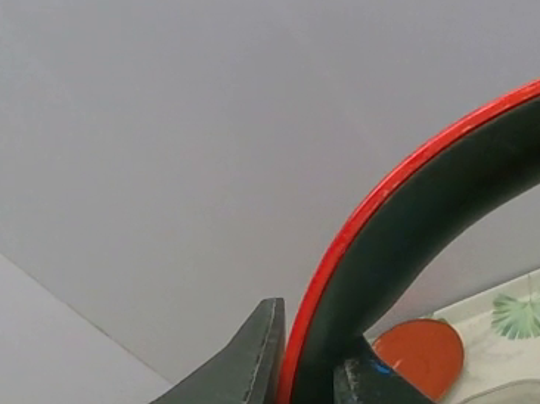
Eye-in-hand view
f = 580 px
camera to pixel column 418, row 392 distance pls ~85 mm
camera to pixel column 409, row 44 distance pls ~432 mm
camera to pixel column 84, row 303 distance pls ~643 mm
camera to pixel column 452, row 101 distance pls ~454 mm
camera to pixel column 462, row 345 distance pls ~521 mm
